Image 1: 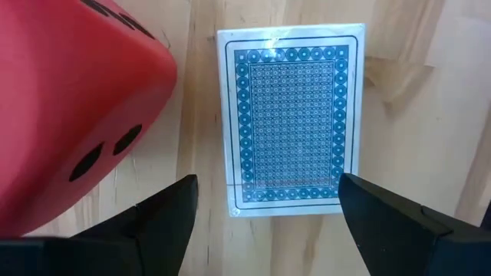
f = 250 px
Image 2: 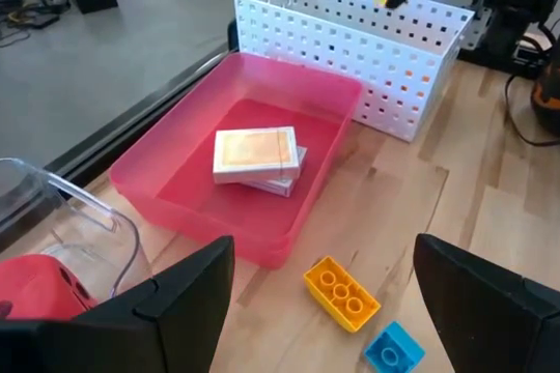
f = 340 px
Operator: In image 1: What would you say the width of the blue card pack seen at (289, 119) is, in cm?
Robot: To fit around the blue card pack seen at (289, 119), the fingers should spread 6.5 centimetres.
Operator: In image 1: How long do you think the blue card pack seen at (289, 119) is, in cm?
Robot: The actual length of the blue card pack seen at (289, 119) is close to 9.2 centimetres.
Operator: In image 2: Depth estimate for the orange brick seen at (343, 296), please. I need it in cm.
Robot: The camera depth at the orange brick seen at (343, 296) is 29.3 centimetres.
